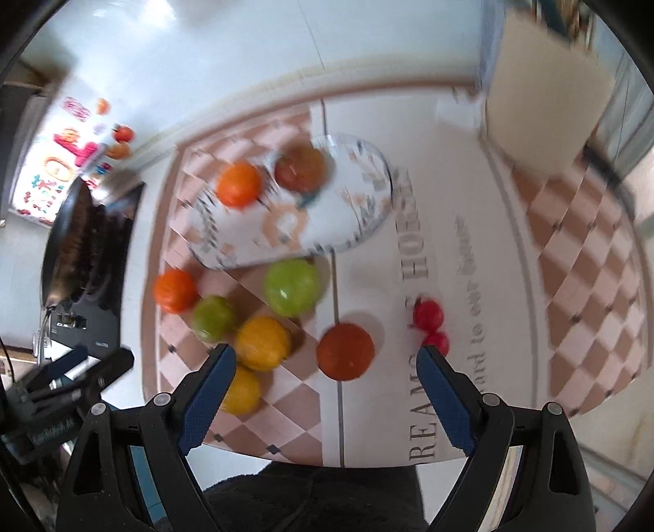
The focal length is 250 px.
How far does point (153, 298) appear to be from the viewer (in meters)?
0.350

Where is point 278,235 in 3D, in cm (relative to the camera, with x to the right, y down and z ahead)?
(-5.7, -5.2, 29.9)

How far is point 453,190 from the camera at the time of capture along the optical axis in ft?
0.864

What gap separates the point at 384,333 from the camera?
25.1 cm

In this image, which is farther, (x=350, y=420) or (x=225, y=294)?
(x=225, y=294)

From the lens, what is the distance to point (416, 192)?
0.902 feet

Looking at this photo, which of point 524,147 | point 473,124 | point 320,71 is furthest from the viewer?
point 320,71

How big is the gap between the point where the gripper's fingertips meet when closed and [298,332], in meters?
0.151

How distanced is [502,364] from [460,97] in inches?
15.54

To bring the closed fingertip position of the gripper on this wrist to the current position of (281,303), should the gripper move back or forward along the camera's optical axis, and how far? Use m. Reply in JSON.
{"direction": "forward", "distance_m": 0.108}

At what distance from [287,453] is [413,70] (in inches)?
23.63

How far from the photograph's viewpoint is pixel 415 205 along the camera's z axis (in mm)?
272

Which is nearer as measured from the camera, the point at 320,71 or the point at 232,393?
the point at 232,393

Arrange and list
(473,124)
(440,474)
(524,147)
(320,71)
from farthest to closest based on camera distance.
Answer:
(440,474) > (320,71) > (473,124) > (524,147)

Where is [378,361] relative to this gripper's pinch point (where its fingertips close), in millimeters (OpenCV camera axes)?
(54, 48, 117)

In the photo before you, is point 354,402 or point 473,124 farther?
point 473,124

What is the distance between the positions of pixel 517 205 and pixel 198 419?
1.168 feet

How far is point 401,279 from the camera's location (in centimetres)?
25.8

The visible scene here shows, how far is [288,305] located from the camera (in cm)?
23.8

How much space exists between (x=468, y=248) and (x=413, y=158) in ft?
0.440

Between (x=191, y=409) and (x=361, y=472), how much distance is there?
0.249m

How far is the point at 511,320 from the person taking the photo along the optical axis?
21.5 cm

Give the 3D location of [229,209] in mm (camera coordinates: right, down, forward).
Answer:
(-136, -98, 331)

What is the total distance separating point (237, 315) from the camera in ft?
0.982

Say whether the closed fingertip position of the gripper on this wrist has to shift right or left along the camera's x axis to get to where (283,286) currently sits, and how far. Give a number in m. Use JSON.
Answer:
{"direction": "left", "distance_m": 0.040}

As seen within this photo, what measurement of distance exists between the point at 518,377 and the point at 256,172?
1.285ft

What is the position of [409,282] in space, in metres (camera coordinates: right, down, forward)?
(0.089, 0.004, 0.256)
